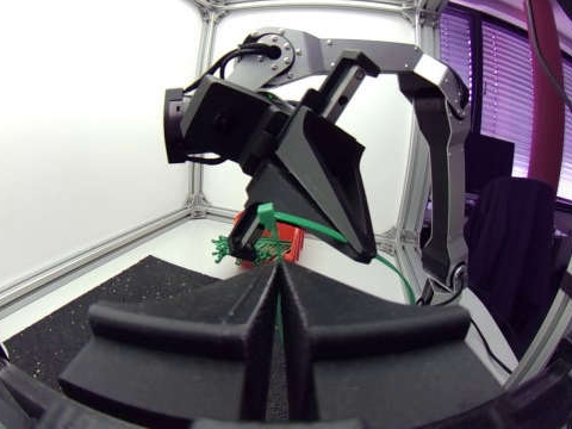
closer: the spot at (219, 210) or the spot at (149, 58): the spot at (149, 58)
the spot at (283, 418) camera range: 0.251 m
distance camera to the spot at (405, 173): 0.750 m
more distant of the spot at (496, 86) / the spot at (192, 247): the spot at (496, 86)
straight-line distance the spot at (192, 247) to the spot at (496, 86): 2.922 m
